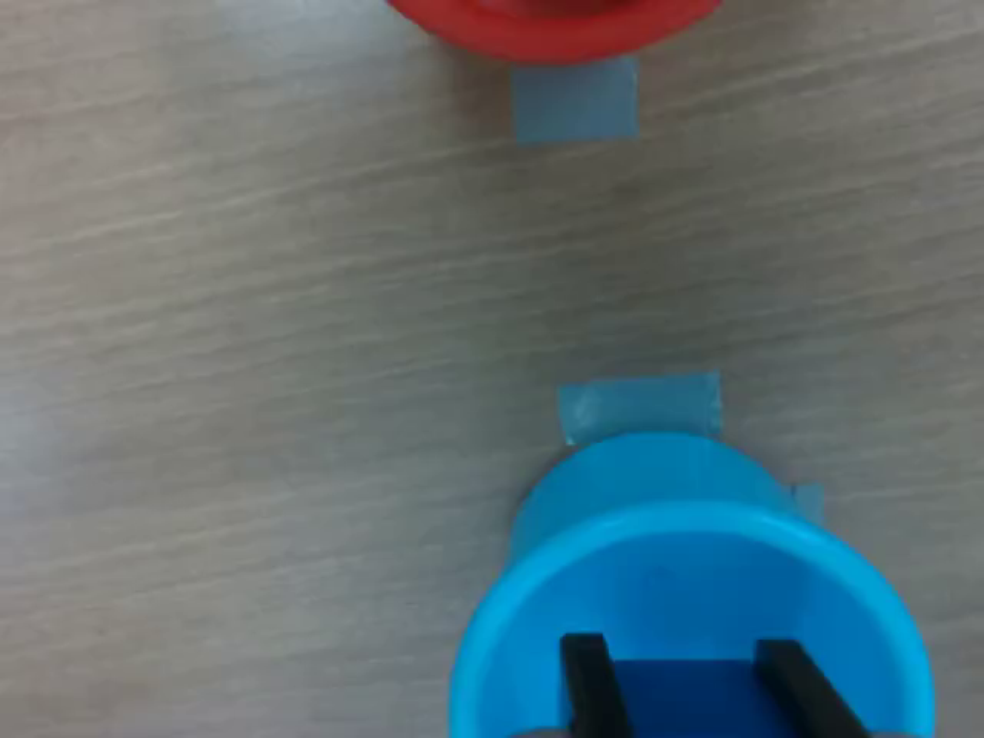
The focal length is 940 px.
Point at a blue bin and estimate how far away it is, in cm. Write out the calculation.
Pixel: (657, 514)
Endpoints: (495, 585), (887, 585)
Size in the image = 887 - 495 = 392 px
True size ≈ 7.7 cm
Distance from the camera = focal length * true size / size in the image = 940 * 7.7 / 392 = 18.5 cm
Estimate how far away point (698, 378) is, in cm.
25.6
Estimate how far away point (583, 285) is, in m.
0.252
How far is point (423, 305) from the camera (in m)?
0.256
